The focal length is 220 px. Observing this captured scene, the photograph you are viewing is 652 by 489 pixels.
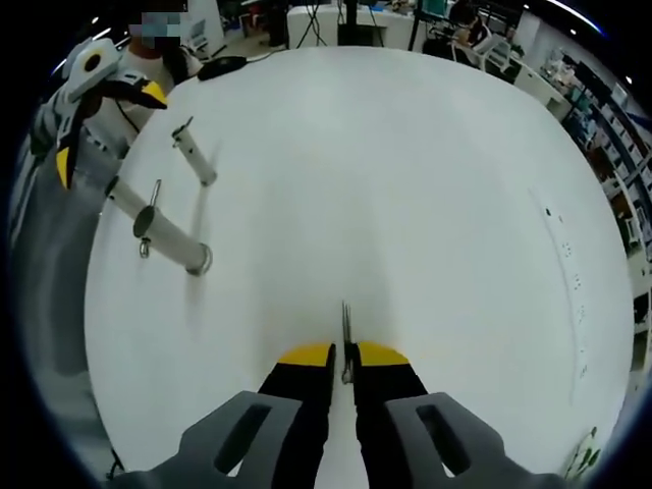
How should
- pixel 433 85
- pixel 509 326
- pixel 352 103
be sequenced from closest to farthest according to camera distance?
pixel 509 326 < pixel 352 103 < pixel 433 85

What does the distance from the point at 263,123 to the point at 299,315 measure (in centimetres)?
20.0

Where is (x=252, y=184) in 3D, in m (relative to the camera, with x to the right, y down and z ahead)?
(-0.071, -0.054, 0.165)

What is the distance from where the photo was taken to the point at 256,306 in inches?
5.11

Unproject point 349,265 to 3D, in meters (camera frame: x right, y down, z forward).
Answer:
(0.009, 0.011, 0.141)

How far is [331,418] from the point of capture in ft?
0.34

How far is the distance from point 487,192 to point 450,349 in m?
0.15

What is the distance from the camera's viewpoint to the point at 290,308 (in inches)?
5.13

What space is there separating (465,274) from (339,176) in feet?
0.41

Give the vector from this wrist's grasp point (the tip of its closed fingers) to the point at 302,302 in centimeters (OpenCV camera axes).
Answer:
(-2.6, -2.9, 0.6)

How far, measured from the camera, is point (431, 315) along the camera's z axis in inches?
5.09

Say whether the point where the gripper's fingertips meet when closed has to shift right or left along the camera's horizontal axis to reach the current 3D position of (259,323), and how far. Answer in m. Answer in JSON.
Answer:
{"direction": "left", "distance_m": 0.053}

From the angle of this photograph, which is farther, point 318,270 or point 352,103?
point 352,103

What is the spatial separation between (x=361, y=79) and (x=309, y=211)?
24.3 centimetres

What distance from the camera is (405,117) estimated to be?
20.7 centimetres

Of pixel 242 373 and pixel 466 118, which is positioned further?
pixel 466 118

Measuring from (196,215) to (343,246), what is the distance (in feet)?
0.42

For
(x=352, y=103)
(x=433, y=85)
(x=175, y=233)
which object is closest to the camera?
(x=175, y=233)

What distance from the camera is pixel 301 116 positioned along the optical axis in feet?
0.66

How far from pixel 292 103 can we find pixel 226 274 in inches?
8.25

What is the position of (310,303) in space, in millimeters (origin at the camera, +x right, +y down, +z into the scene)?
(-17, 34, 132)

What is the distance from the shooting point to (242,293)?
133 mm

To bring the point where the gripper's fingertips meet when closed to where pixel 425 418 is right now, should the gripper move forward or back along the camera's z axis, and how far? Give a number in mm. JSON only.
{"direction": "back", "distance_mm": 79}

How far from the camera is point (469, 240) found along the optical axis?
0.15 m

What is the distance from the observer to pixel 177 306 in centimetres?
12.6

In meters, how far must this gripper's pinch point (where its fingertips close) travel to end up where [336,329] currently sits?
0.01

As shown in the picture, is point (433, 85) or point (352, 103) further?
point (433, 85)
